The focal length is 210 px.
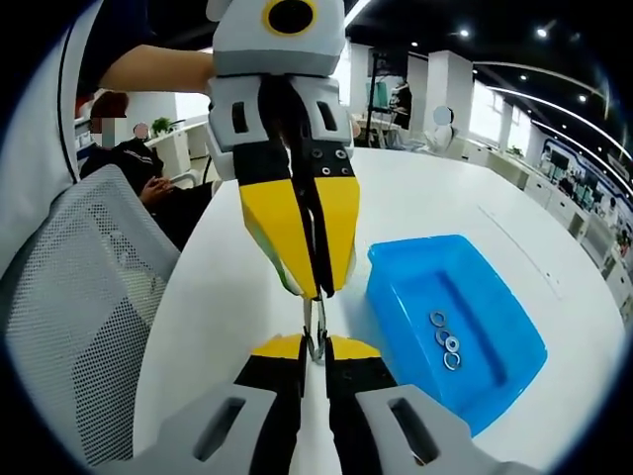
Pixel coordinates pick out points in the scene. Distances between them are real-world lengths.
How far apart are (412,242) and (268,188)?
0.151 meters

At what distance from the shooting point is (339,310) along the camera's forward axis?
18.4cm

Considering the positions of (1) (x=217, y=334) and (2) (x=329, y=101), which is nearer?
(2) (x=329, y=101)

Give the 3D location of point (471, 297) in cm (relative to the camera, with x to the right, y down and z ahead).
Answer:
(16.2, 5.9, 17.2)

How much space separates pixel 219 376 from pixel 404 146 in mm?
2479

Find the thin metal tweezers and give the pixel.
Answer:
(321, 319)

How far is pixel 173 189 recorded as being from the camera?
29.21 inches

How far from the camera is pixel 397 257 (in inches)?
7.24

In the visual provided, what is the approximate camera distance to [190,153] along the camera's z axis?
313.4cm

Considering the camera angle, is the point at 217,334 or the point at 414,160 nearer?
the point at 217,334

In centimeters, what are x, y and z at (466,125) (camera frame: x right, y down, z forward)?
(303.4, -239.7, 298.5)

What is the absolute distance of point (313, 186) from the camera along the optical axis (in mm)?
86

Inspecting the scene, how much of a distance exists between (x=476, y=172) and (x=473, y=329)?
2.621ft

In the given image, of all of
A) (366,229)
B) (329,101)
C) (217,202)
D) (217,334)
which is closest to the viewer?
(329,101)

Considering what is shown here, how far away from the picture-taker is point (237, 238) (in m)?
0.263

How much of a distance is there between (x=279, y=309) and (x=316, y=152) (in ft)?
0.469

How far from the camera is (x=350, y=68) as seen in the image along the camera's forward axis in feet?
9.937

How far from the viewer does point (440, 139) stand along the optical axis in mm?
1665
